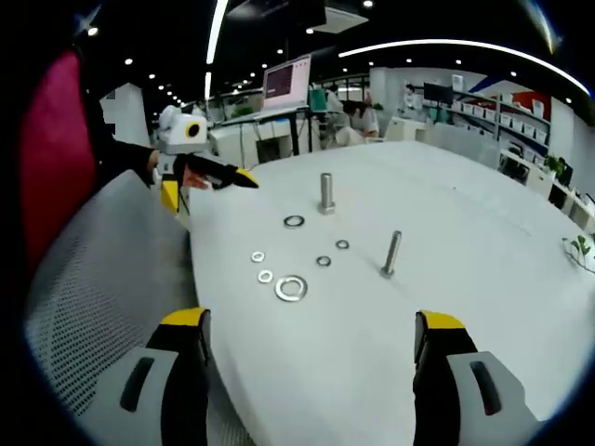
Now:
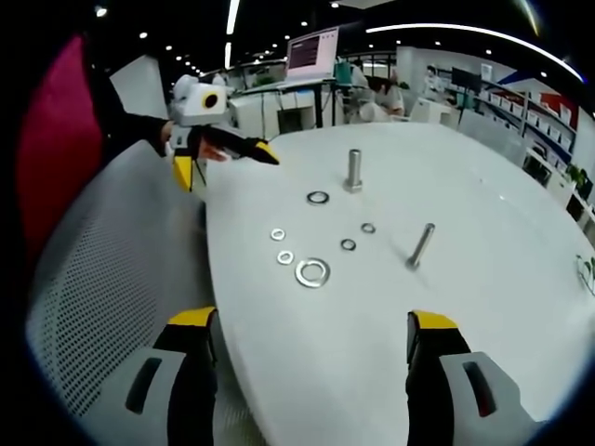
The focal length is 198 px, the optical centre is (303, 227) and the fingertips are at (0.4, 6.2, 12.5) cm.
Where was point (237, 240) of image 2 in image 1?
[220, 263]
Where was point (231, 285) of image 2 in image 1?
[215, 305]
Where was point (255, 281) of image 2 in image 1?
[238, 299]
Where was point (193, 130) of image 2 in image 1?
[178, 158]
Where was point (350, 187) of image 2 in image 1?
[324, 209]
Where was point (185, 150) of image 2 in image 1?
[171, 175]
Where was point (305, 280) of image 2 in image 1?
[284, 295]
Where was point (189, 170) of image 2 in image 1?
[176, 194]
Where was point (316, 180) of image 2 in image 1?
[292, 205]
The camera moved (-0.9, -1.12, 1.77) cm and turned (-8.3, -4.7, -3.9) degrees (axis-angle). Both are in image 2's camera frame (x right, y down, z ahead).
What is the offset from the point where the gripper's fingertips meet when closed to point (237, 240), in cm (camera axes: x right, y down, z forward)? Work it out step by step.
In image 1: (220, 263)
Lens distortion: too large to triangulate
Depth ≈ 24.7 cm
Right of the camera ≈ -8.6 cm
Down from the camera ≈ 1.7 cm
Offset = (right, down, depth) - fingertips = (-8.6, 1.7, 24.7) - (0.4, 6.2, 12.5) = (-9.0, -4.5, 12.2) cm
If I closed now, would that point be between the fingertips? no
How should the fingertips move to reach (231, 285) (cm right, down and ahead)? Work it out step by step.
In image 1: (215, 305)
Lens distortion: too large to triangulate
Depth ≈ 19.7 cm
Right of the camera ≈ -7.9 cm
Down from the camera ≈ 6.3 cm
Offset = (right, down, depth) - fingertips = (-7.9, 6.3, 19.7) - (0.4, 6.2, 12.5) = (-8.3, 0.1, 7.2) cm
If I closed now, would that point be between the fingertips? no
